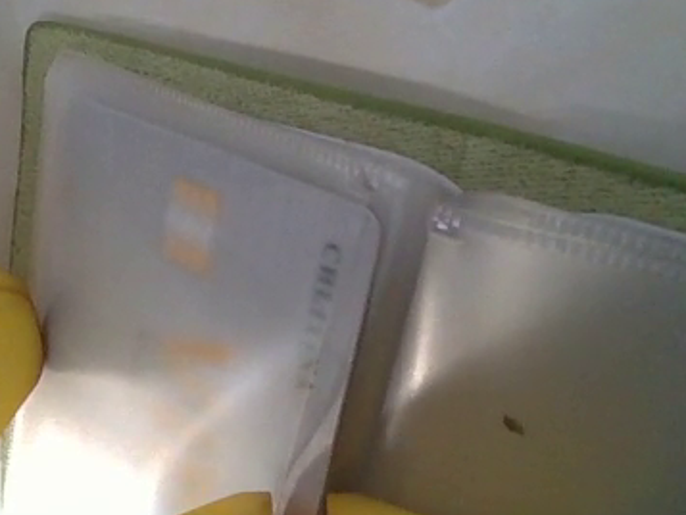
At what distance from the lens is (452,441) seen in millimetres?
86

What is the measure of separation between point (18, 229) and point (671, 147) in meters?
0.102

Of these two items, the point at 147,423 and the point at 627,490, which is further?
the point at 147,423

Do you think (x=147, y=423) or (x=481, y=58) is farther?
(x=147, y=423)

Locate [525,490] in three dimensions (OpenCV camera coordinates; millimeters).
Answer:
(20, 25, 84)

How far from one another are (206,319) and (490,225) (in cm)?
4.2

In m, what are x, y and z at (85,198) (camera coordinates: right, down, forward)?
(-0.039, -0.009, 0.113)

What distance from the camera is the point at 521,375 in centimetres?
8.1

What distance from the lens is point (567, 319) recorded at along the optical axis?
0.254 feet

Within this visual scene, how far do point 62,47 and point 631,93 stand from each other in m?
0.082

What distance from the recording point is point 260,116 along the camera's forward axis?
97mm

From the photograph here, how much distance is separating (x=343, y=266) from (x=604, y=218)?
29 millimetres

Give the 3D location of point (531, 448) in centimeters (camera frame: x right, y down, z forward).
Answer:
(2.0, 2.0, 8.2)

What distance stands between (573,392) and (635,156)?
0.024m

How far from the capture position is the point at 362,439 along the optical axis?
0.092 meters

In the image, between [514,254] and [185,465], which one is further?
[185,465]

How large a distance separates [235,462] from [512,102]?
0.195 feet

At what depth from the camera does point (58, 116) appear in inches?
4.49

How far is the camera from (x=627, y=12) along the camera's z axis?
0.241 feet

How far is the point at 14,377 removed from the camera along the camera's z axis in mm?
110

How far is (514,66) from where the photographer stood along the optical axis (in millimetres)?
80
